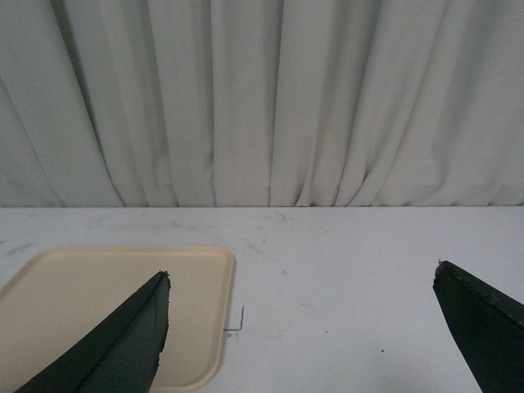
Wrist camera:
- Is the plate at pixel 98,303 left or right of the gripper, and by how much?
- 0.224 meters left
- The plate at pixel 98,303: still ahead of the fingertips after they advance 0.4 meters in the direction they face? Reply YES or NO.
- NO
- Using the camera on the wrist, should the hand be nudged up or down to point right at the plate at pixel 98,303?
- down
